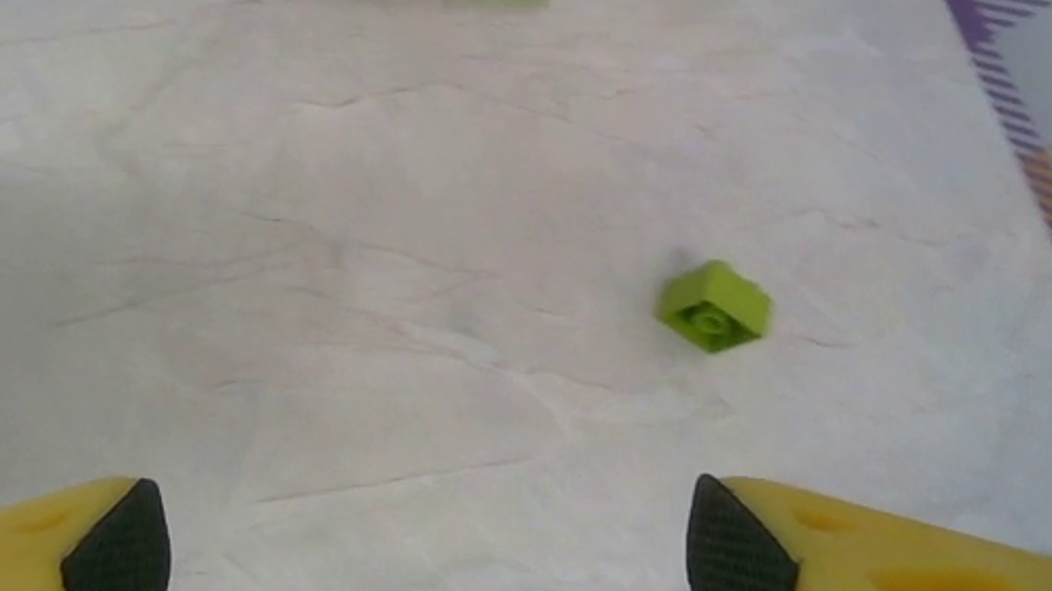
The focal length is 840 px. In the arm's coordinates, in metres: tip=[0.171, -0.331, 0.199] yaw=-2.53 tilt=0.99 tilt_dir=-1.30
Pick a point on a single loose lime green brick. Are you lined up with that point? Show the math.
Single loose lime green brick: pixel (715, 305)
Spot straight below the gripper: (142, 578)
Offset right in the picture ≈ 0.197 m
Offset up in the picture ≈ 0.099 m
Picture right, in the arm's axes = (cos(yaw), sin(yaw)) = (cos(-2.53), sin(-2.53)) = (-0.819, -0.574)
Picture up, in the arm's axes = (-sin(yaw), cos(yaw)) = (0.574, -0.819)
Move = offset right × picture right + offset up × picture up = 0.197 × (-0.819, -0.574) + 0.099 × (0.574, -0.819) = (-0.105, -0.194) m
Target = tip + move = (0.171, -0.331) + (-0.105, -0.194) = (0.066, -0.525) m
Length of the move = √((-0.105)² + (-0.194)²) = 0.221 m
Lined up (within 0.02 m)? 0.221 ≥ 0.02, so no
